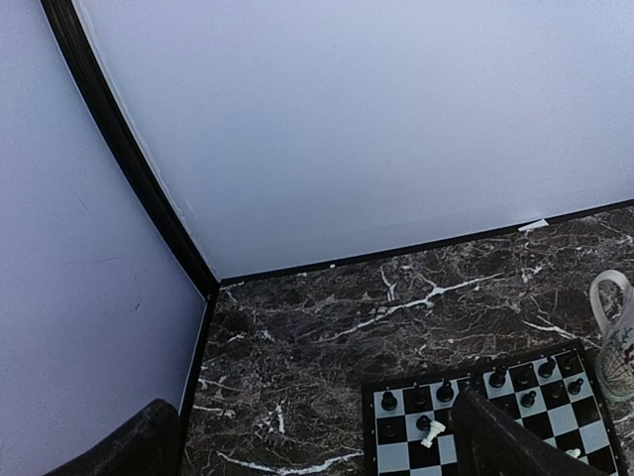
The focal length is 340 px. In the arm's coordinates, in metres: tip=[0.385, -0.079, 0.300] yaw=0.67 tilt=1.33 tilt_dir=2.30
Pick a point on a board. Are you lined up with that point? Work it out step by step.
Board: pixel (571, 420)
Where the gripper would land if it went straight down: below the image
Error right in the image ≈ 0.218 m
Error up in the image ≈ 0.039 m
Image right, in the arm's axes = (cos(yaw), sin(yaw)) = (cos(0.67), sin(0.67)) = (0.784, 0.621)
Image up, in the arm's axes = (-sin(yaw), cos(yaw)) = (-0.621, 0.784)
Move = error right × image right + error up × image up = 0.218 × (0.784, 0.621) + 0.039 × (-0.621, 0.784) = (0.147, 0.166) m
Target = tip + move = (0.385, -0.079) + (0.147, 0.166) = (0.532, 0.087) m
Length of the move = √(0.147² + 0.166²) = 0.222 m
Lined up (within 0.02 m)? 0.222 ≥ 0.02, so no
